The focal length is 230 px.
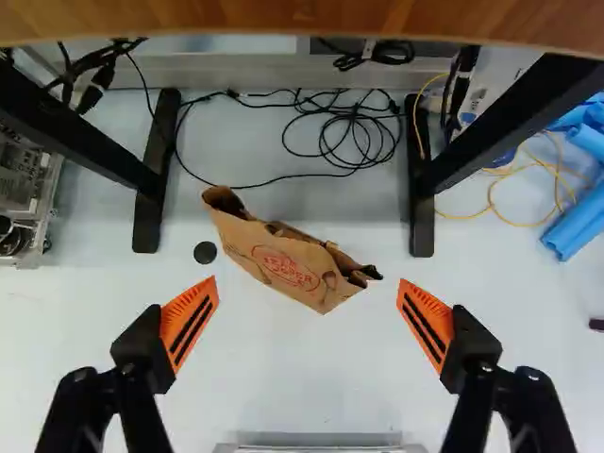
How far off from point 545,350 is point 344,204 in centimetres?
78.0

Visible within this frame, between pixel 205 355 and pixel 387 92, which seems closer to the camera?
pixel 205 355

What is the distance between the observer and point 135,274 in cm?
70.3

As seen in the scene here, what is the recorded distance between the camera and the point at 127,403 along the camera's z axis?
0.285 ft

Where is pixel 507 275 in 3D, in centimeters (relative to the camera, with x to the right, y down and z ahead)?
(64.0, 12.7, 72.7)

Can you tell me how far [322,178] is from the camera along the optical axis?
2.569 ft

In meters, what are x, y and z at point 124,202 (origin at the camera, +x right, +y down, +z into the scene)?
(-0.627, -0.113, 0.748)

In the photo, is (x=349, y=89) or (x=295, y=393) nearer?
(x=295, y=393)

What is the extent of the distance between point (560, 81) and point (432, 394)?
2.516 feet

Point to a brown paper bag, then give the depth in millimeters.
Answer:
(284,267), 523 millimeters

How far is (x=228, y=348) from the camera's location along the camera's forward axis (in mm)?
668

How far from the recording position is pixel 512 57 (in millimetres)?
517

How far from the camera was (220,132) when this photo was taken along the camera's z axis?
81.4 centimetres

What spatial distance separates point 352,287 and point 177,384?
2.050ft

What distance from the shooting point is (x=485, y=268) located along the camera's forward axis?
73.0 cm

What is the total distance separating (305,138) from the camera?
0.815 meters

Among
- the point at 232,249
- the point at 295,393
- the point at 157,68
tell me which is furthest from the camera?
the point at 157,68

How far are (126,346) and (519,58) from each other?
848mm
